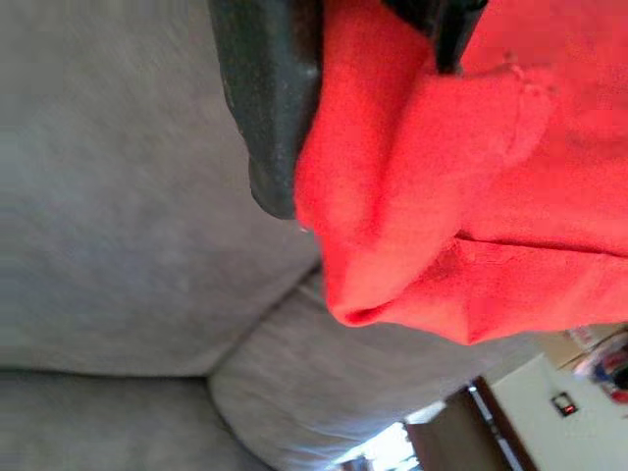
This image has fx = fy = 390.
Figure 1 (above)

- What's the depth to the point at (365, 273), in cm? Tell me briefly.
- 6.3 centimeters.
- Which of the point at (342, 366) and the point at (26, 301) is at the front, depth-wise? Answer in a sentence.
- The point at (26, 301) is closer to the camera.
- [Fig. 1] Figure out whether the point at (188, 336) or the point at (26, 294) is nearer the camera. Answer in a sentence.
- I'd say the point at (26, 294).
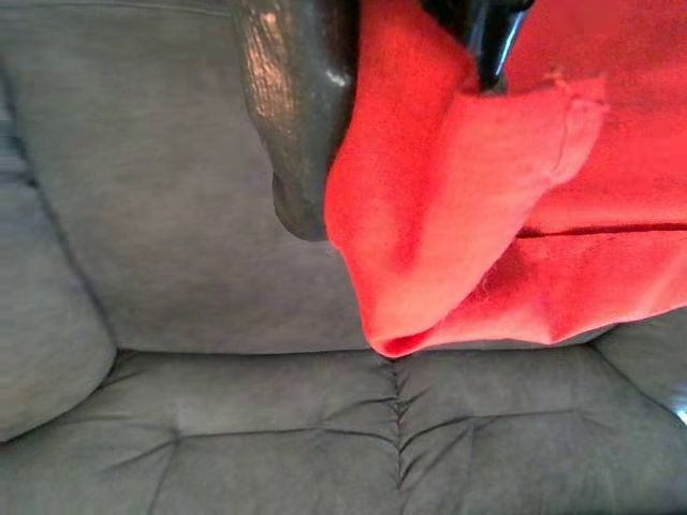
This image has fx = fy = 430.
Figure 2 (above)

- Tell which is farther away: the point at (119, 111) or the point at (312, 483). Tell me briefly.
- the point at (312, 483)
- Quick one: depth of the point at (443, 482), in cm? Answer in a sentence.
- The camera is 76.5 centimeters from the point at (443, 482).
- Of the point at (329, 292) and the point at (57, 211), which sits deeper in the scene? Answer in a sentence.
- It's the point at (329, 292).
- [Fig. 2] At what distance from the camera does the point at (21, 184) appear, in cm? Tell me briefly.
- Roughly 38.9 centimeters.
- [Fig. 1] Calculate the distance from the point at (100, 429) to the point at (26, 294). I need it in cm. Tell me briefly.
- 21.8 centimeters
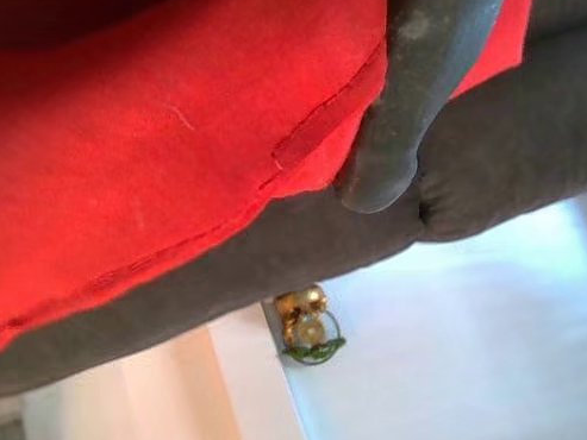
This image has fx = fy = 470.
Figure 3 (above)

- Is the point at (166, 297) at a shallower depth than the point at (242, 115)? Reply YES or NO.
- NO
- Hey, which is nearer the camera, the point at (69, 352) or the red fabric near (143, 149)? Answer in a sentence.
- That's the red fabric near (143, 149).
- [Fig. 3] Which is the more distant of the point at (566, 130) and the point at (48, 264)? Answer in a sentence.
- That would be the point at (566, 130).
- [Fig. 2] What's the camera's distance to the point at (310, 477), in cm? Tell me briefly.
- About 70.1 centimeters.
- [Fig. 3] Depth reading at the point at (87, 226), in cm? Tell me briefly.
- Roughly 6.0 centimeters.
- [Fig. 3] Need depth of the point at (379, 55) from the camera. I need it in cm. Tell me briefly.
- Estimated at 5.6 centimeters.
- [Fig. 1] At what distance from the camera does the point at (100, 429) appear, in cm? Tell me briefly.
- Estimated at 50.9 centimeters.
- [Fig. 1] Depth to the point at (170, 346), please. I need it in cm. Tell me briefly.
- 54.9 centimeters or so.
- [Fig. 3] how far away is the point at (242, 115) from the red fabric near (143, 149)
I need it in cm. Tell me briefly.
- roughly 1.3 centimeters
